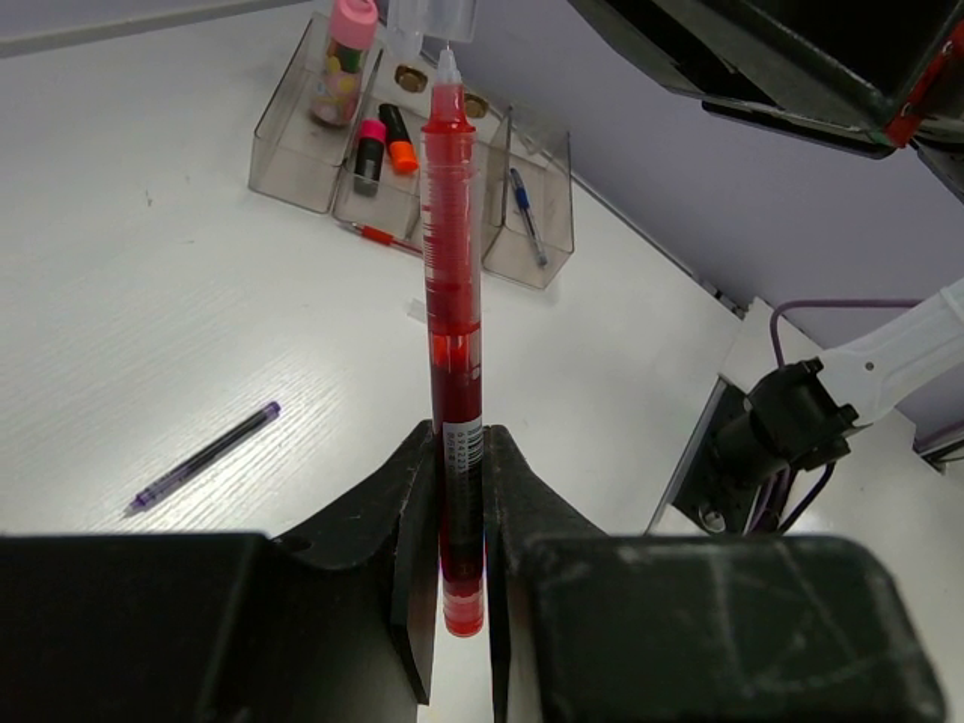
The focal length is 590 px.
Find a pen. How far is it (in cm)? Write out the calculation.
Location: (226, 443)
Opposite edges: (128, 510), (279, 408)
Size in pixels = sqrt((279 - 128)**2 + (510 - 408)**2) = 182 px
Actual size ~ 11.5 cm
Depth = focal length * actual size / size in pixels = 590 * 11.5 / 182 = 37.3 cm
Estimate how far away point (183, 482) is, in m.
0.382
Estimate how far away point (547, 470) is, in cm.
50.6
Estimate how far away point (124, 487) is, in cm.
36.7
